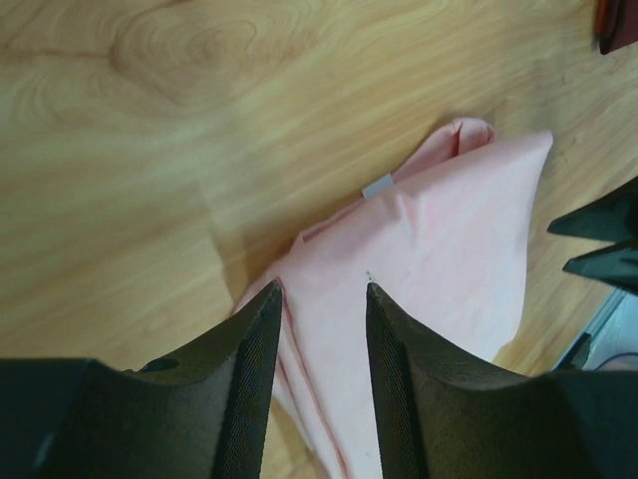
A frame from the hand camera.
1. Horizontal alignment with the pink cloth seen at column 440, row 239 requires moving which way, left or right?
Right
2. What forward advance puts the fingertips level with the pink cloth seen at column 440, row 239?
About 8.7 cm
